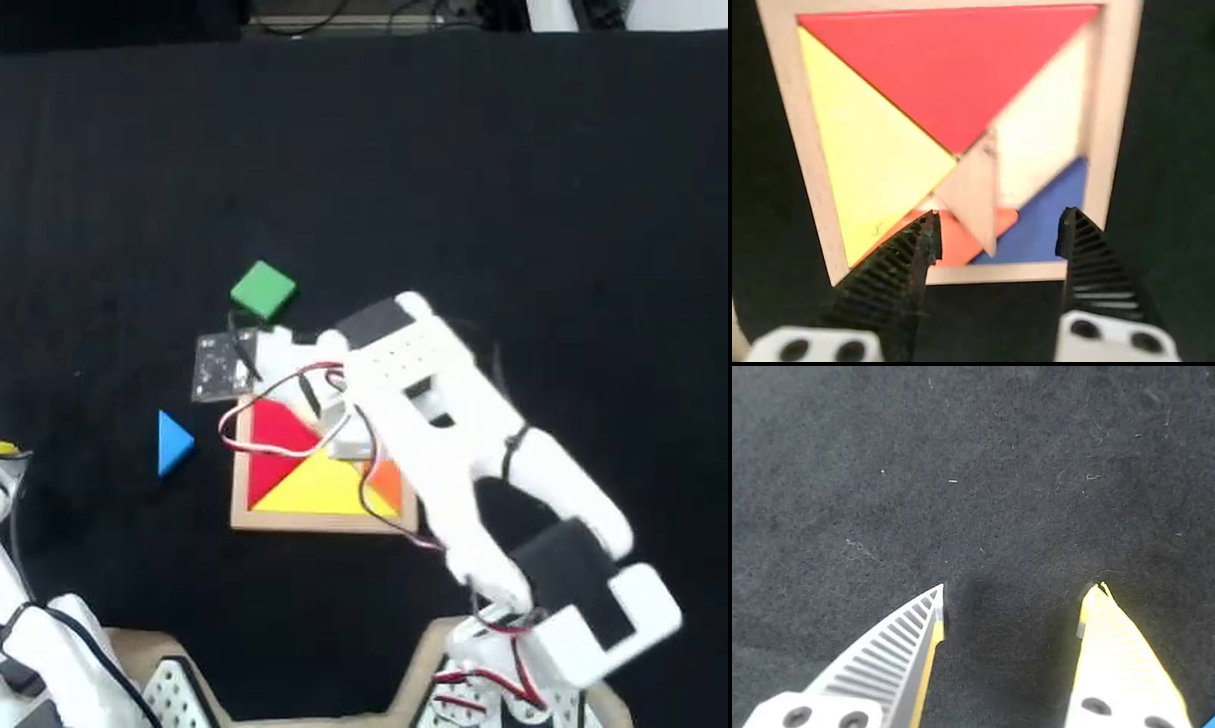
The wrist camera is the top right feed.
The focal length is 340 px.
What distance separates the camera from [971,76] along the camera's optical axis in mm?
120

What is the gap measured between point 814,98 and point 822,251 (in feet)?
0.23

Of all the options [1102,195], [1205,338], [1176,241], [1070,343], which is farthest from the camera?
[1205,338]

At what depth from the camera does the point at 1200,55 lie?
0.13m

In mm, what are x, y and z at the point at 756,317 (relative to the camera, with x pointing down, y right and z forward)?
(70, -105, 170)

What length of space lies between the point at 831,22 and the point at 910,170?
0.190 ft

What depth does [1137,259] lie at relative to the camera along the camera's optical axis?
170mm

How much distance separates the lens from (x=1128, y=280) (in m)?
0.09

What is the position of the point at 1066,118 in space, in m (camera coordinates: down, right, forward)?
(-0.022, 0.038, 0.134)

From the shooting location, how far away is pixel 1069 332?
7.5cm

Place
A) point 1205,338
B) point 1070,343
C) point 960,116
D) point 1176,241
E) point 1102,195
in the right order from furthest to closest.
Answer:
point 1205,338 > point 1176,241 > point 1102,195 > point 960,116 > point 1070,343

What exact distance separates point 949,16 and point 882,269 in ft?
0.27

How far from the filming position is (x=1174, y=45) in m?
0.13

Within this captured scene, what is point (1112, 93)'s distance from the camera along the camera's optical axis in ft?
0.42

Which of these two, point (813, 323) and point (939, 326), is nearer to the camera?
point (813, 323)

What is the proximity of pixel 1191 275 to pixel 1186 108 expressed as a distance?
3.63 inches

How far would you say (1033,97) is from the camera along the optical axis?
0.13 metres

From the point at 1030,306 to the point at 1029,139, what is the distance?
92 mm

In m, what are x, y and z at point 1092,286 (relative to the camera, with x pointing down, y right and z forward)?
(0.029, 0.032, 0.089)

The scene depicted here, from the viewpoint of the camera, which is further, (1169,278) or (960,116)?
(1169,278)

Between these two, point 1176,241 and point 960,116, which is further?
point 1176,241

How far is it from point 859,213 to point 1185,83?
14.1 centimetres

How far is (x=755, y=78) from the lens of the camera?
0.12 m
